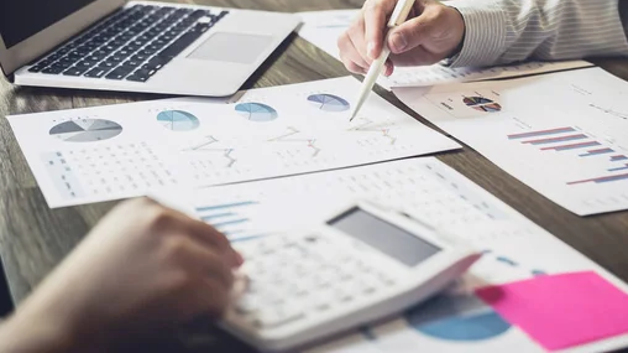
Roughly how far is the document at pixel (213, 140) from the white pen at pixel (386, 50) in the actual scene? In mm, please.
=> 165 mm
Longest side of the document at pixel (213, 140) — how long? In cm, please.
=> 27.5 cm
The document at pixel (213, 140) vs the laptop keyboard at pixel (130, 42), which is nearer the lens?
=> the document
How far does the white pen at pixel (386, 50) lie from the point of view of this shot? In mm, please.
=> 951 mm
